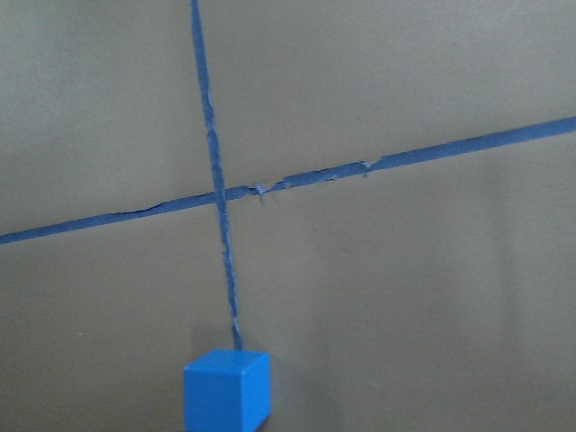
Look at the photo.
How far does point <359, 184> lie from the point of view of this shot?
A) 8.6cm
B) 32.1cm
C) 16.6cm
B

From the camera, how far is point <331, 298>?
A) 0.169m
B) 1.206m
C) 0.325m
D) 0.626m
C

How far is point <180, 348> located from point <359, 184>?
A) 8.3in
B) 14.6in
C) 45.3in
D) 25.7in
A

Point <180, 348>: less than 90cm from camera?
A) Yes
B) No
A

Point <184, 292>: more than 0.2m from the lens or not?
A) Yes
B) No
A

